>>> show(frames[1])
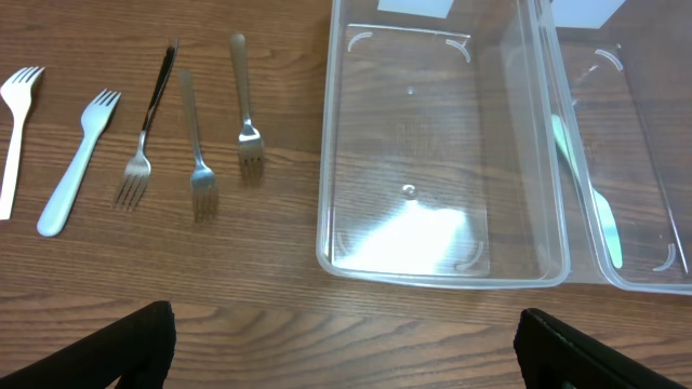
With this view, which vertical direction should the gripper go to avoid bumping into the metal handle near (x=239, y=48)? Down.
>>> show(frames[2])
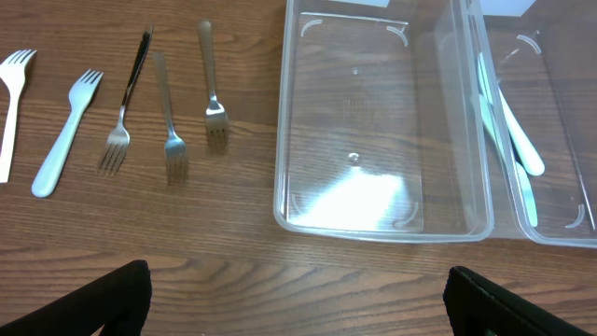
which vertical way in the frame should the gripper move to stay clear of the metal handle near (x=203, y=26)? Down.
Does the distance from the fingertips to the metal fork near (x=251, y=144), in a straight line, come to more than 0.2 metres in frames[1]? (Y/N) Y.
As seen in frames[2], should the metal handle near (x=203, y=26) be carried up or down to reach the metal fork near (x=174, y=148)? Down.
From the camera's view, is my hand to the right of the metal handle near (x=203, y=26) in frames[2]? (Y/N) Y.
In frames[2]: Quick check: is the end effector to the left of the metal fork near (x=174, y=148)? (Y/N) N.
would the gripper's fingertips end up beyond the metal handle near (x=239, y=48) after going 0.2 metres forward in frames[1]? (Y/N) N.
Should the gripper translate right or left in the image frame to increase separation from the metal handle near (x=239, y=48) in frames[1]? Right.
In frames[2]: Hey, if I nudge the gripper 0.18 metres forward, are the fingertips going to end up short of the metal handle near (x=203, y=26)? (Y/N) Y.
